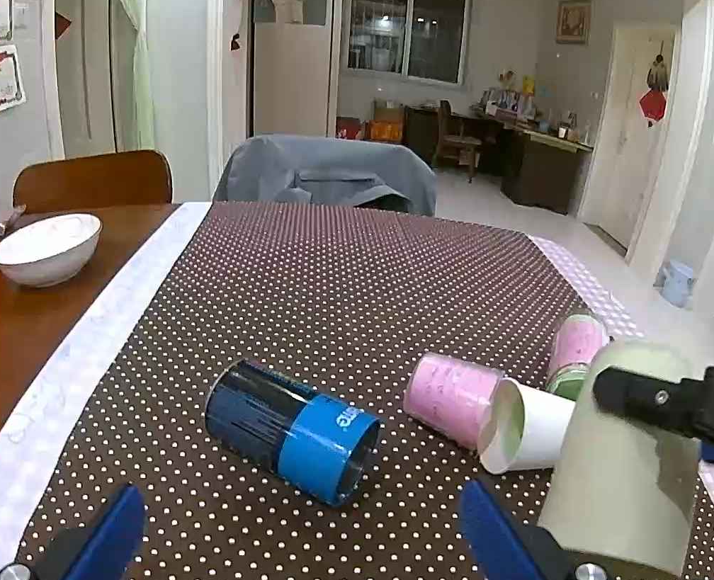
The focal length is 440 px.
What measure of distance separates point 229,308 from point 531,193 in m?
3.89

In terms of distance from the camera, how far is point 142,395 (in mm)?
337

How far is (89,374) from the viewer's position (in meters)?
0.35

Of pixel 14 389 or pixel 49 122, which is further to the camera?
pixel 49 122

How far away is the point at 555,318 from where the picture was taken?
0.55 m

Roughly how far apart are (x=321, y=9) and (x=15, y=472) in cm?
388.9

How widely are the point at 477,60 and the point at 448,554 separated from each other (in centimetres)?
533.2

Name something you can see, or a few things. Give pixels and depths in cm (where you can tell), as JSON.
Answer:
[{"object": "pink-and-green cup", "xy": [576, 346], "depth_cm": 38.2}, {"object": "pink cup", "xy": [449, 396], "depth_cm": 31.7}, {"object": "white bowl", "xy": [49, 248]}, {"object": "white cup", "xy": [530, 423], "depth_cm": 28.3}]

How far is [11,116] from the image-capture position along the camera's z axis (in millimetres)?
933

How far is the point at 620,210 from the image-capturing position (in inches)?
137.42

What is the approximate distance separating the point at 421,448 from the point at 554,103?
4.93m

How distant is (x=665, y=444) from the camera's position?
0.443 ft

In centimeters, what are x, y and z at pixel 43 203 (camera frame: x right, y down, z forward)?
(-73.3, -24.4, 84.0)

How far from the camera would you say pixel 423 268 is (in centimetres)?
62.0

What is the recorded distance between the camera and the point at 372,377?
398mm

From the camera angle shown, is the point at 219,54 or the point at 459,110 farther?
the point at 459,110

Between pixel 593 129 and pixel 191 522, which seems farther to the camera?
pixel 593 129

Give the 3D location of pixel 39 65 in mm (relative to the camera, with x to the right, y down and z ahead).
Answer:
(-983, -811, 1019)
